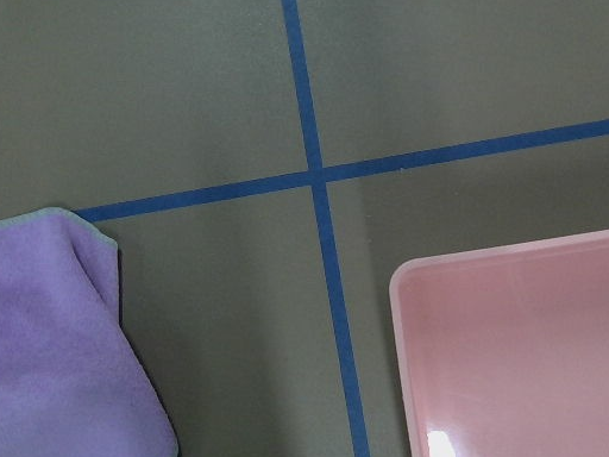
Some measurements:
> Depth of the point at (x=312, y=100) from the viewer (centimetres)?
37.8 centimetres.
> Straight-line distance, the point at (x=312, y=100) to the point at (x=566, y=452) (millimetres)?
285 millimetres.
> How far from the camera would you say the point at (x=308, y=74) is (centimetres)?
38.0 centimetres.
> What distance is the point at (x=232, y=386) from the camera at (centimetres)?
36.9 centimetres.
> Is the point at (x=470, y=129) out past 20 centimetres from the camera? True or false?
True.
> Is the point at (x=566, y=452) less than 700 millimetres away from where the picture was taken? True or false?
True.
